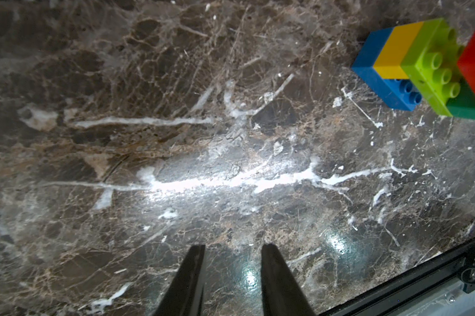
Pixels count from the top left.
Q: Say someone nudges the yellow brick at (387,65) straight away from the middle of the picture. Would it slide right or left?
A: right
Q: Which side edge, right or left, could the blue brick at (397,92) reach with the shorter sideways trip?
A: right
